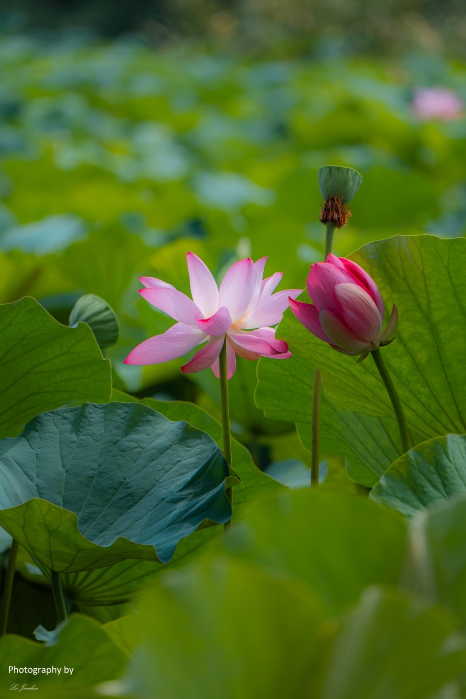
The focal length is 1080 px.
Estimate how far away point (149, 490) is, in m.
1.283
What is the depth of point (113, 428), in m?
1.332
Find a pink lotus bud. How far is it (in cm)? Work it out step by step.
Pixel: (345, 307)
Endpoints: (311, 265), (379, 345)
Size in the image = √((379 - 311)² + (345 - 265)²) = 105 px
Physical size ≈ 11.5 cm
Depth = focal length · physical size / size in the image = 1080 · 11.5 / 105 = 118.3 cm
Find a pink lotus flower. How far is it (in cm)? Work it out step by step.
Pixel: (216, 317)
Endpoints: (124, 360), (299, 293)
Size in the image = √((299 - 124)² + (360 - 293)²) = 187 px
Physical size ≈ 22.5 cm
Depth = focal length · physical size / size in the image = 1080 · 22.5 / 187 = 129.9 cm
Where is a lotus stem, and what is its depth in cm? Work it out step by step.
Pixel: (319, 384)
Endpoints: (313, 485), (330, 221)
Size in the image = √((330 - 313)² + (485 - 221)²) = 265 px
Physical size ≈ 32.4 cm
Depth = focal length · physical size / size in the image = 1080 · 32.4 / 265 = 132.0 cm
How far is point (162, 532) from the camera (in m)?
1.233
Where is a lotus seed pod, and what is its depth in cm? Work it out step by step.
Pixel: (339, 182)
Endpoints: (318, 177), (358, 187)
Size in the image = √((358 - 318)² + (187 - 177)²) = 41 px
Physical size ≈ 4.8 cm
Depth = focal length · physical size / size in the image = 1080 · 4.8 / 41 = 126.4 cm
